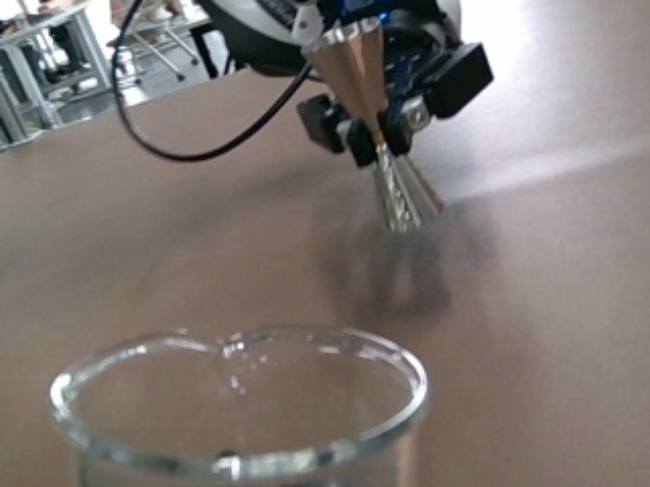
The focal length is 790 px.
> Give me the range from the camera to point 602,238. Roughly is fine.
Approx. 49 cm
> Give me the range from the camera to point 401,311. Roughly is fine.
Approx. 49 cm
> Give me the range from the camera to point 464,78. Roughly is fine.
Approx. 46 cm
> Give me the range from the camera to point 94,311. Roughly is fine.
Approx. 64 cm
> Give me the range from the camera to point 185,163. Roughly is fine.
Approx. 94 cm
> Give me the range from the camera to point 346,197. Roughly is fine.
Approx. 69 cm
